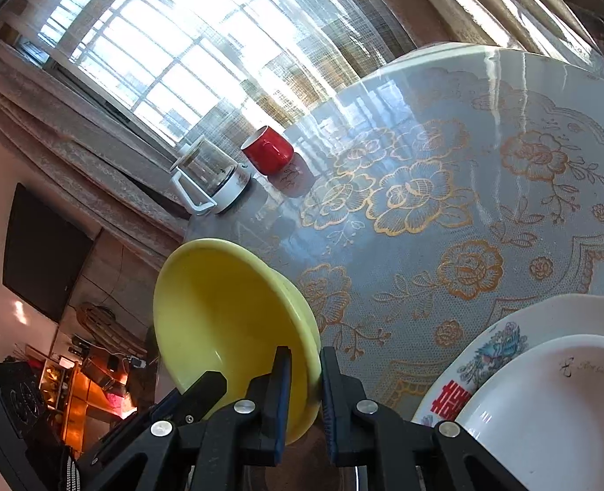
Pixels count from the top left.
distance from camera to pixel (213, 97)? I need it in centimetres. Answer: 113.2 cm
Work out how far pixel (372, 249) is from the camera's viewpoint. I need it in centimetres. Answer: 26.9 cm
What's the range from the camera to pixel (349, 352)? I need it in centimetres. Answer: 21.3 cm
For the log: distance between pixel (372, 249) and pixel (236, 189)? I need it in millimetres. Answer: 409 mm
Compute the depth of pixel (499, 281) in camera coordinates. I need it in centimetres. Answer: 16.5 cm
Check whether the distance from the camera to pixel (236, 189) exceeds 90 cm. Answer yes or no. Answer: No
